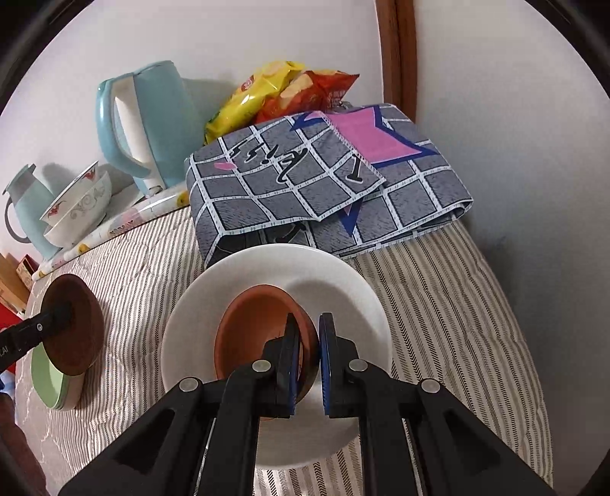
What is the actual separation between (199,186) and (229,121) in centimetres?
17.1

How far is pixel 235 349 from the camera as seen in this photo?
11.5cm

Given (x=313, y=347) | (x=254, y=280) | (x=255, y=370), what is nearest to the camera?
(x=255, y=370)

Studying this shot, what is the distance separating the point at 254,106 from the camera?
0.273m

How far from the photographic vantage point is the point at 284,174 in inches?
8.43

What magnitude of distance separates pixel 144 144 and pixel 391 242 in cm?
32.4

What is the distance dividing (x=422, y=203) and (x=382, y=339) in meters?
0.136

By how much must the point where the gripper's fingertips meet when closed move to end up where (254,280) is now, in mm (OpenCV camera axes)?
(-35, -24, 14)

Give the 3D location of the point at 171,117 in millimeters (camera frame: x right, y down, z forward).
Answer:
(-187, -193, 236)

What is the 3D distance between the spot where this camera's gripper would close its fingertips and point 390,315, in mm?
67

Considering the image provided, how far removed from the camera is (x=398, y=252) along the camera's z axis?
0.193 meters

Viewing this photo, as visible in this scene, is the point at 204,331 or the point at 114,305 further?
the point at 114,305

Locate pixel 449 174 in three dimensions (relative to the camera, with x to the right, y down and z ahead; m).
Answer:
(0.129, -0.079, 0.179)

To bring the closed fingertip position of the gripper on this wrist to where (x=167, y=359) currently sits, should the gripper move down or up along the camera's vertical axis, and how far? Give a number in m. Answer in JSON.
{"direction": "down", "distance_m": 0.018}

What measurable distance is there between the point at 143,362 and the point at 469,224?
19.09 inches

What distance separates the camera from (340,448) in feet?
0.235

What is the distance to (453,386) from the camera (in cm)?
12.3

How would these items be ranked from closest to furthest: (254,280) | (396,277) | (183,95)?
(254,280), (396,277), (183,95)

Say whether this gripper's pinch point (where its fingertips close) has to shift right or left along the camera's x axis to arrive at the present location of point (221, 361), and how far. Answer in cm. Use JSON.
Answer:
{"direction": "left", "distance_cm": 4.8}

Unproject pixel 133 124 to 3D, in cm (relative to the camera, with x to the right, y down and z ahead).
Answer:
(-22.9, -17.6, 20.2)

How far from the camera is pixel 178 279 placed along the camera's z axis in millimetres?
210

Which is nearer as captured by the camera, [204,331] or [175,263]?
[204,331]

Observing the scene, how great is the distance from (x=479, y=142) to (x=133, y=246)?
0.511 m

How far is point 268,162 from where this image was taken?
22.0 centimetres

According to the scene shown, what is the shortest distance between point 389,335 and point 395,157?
0.584 feet

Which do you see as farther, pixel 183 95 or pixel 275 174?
pixel 183 95

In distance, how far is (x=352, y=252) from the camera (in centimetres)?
19.9
